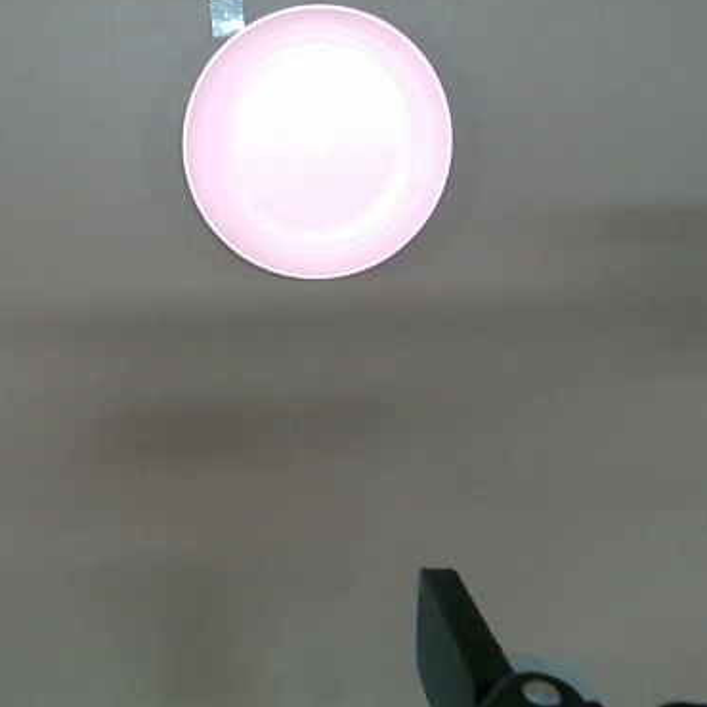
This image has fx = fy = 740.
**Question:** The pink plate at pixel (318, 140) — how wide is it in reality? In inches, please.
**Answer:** 8

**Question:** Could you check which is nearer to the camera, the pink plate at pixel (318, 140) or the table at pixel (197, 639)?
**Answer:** pink plate

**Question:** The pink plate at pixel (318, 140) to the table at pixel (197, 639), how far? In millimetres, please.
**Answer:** 442

